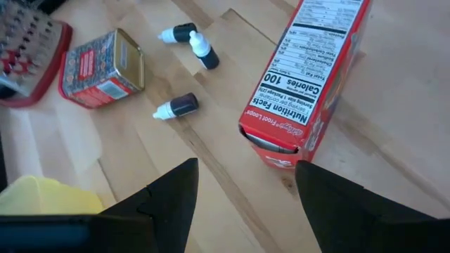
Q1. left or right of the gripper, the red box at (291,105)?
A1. Hmm, right.

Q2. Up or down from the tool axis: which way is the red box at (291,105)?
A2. It's up.

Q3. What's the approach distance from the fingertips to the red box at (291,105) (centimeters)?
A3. Looks like 3.1 centimeters.

